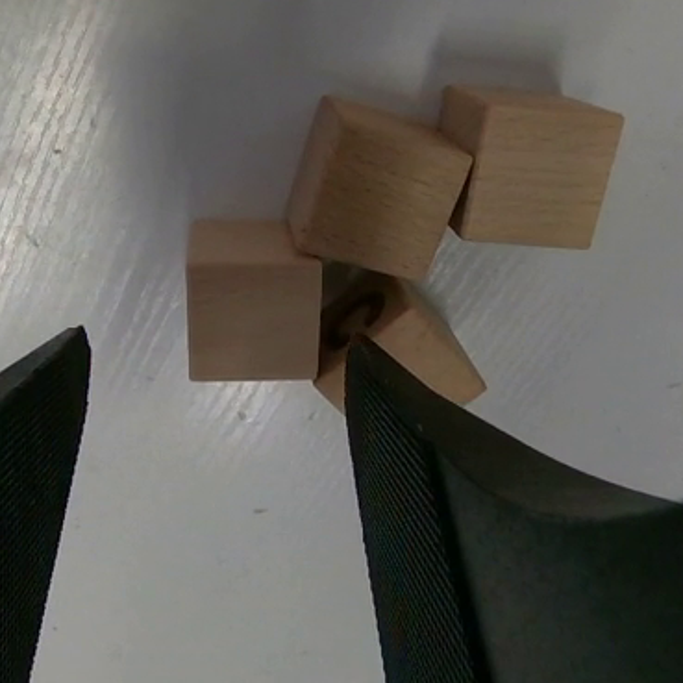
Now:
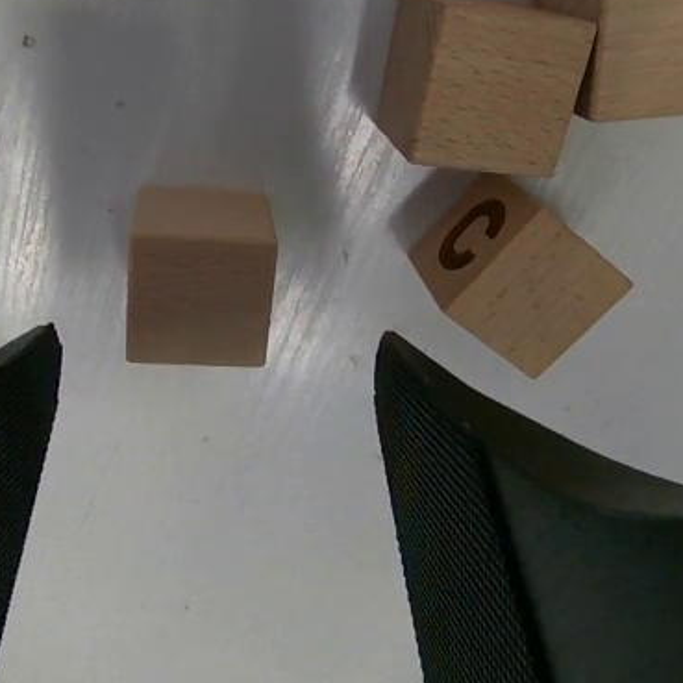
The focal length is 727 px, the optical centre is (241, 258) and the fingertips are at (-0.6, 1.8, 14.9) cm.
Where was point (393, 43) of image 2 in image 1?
[309, 139]
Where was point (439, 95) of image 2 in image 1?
[329, 195]
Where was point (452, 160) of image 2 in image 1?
[335, 253]
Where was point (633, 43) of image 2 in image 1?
[503, 179]
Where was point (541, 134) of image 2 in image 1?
[415, 243]
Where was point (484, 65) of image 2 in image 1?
[370, 176]
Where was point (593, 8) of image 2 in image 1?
[473, 143]
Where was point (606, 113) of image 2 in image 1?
[475, 234]
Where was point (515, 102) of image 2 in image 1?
[395, 212]
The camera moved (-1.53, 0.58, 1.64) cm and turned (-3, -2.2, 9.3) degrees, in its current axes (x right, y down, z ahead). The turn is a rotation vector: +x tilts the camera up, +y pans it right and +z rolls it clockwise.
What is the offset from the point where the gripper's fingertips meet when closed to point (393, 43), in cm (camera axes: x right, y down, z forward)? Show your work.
Match in image 1: (309, 139)
Lens distortion: small
Without the rotation = (309, 139) rotated by (3, 2.2, -9.3) degrees = (314, 87)
Disparity in x = 314 - 393 = -79 px
Pixels from centre = 314 - 241 = 73 px
Depth = (focal length × move right - pixels from centre × move ahead) / disparity = (727 × (-1.53) - 73 × 1.64) / (-79) = (-1112.31 - 119.72) / (-79) = -1232.03 / (-79) = 15.6 cm
Right of the camera = (x - centre x) × depth / focal length = (393 - 241) × 15.6 / 727 = 3.3 cm
Down from the camera = (y - centre y) × depth / focal length = (43 - 258) × 15.6 / 727 = -4.6 cm
Offset = (right, down, depth) - fingertips = (3.3, -4.6, 15.6) - (-0.6, 1.8, 14.9) = (3.9, -6.4, 0.7) cm
Between the fingers? no
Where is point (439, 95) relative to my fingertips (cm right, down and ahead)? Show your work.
Match in image 1: (329, 195)
Lens distortion: small
Without the rotation = (329, 195) rotated by (3, 2.2, -9.3) degrees = (343, 140)
Disparity in x = 343 - 439 = -96 px
Pixels from centre = 343 - 241 = 102 px
Depth = (focal length × move right - pixels from centre × move ahead) / disparity = (727 × (-1.53) - 102 × 1.64) / (-96) = (-1112.31 - 167.28) / (-96) = -1279.59 / (-96) = 13.3 cm
Right of the camera = (x - centre x) × depth / focal length = (439 - 241) × 13.3 / 727 = 3.6 cm
Down from the camera = (y - centre y) × depth / focal length = (95 - 258) × 13.3 / 727 = -3.0 cm
Offset = (right, down, depth) - fingertips = (3.6, -3.0, 13.3) - (-0.6, 1.8, 14.9) = (4.2, -4.8, -1.6) cm
Between the fingers? no
